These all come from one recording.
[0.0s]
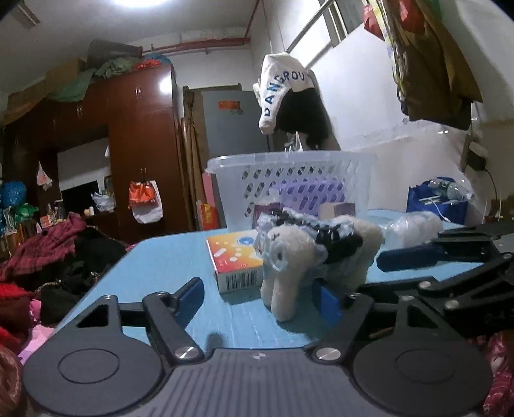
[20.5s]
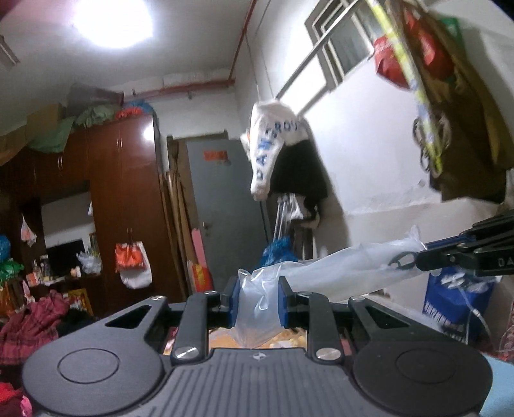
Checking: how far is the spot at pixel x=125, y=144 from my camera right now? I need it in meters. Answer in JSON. {"result_m": 2.1}
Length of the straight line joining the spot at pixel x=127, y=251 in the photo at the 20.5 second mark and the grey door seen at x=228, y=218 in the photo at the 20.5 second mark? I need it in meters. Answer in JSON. {"result_m": 1.1}
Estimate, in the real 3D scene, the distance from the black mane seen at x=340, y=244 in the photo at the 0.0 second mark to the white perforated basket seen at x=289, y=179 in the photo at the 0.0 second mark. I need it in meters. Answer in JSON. {"result_m": 0.2}
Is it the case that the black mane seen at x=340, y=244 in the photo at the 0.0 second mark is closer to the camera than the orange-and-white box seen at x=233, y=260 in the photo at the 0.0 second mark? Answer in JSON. {"result": true}
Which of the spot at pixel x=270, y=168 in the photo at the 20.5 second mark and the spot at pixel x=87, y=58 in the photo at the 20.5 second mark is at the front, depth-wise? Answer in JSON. {"result": "spot at pixel x=270, y=168 in the photo at the 20.5 second mark"}
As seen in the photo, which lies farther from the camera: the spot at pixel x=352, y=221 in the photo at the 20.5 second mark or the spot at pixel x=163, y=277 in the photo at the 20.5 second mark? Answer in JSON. {"result": "spot at pixel x=163, y=277 in the photo at the 20.5 second mark"}
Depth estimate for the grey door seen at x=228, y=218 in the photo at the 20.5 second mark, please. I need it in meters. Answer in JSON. {"result_m": 2.7}
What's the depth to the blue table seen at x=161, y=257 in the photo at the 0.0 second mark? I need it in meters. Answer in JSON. {"result_m": 0.3}
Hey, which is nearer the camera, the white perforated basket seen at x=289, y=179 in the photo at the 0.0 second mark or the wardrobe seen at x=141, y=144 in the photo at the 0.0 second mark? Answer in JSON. {"result": "white perforated basket"}
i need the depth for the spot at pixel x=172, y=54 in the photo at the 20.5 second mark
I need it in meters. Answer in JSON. {"result_m": 2.1}
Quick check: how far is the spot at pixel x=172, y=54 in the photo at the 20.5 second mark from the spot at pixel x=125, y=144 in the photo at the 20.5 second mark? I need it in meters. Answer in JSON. {"result_m": 1.2}
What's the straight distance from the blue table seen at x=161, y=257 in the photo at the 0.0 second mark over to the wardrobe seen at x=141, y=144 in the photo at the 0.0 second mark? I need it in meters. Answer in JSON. {"result_m": 2.3}
